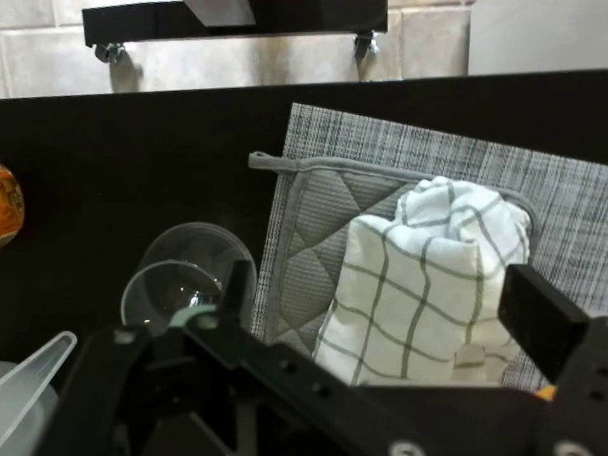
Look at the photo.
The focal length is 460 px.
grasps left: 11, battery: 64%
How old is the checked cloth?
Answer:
Can't tell from the photo.
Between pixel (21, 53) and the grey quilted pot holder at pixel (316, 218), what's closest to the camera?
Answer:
The grey quilted pot holder at pixel (316, 218)
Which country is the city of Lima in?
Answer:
Peru
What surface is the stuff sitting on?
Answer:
A black tabletop.
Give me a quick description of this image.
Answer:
A wrist or gripper camera view of a dark table with a checked cloth lying on a quilted grey pot holder and a woven mat, a clear cup to the left, and black gripper parts in the foreground.
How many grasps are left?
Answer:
11 grasps
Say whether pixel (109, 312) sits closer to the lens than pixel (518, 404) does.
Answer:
No
